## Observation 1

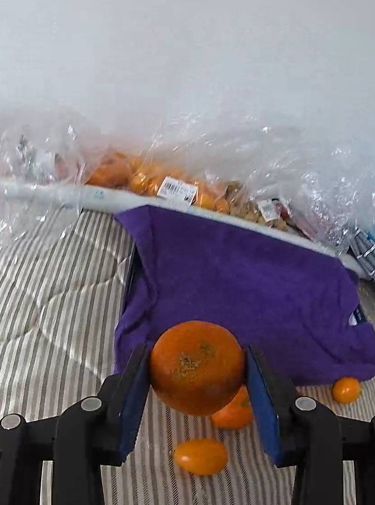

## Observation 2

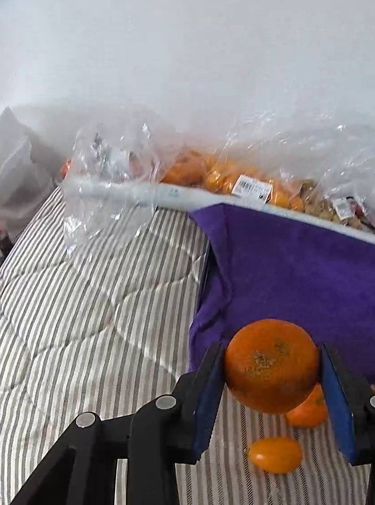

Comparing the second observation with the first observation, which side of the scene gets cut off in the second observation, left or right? right
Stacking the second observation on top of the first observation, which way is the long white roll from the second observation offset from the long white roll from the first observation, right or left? right
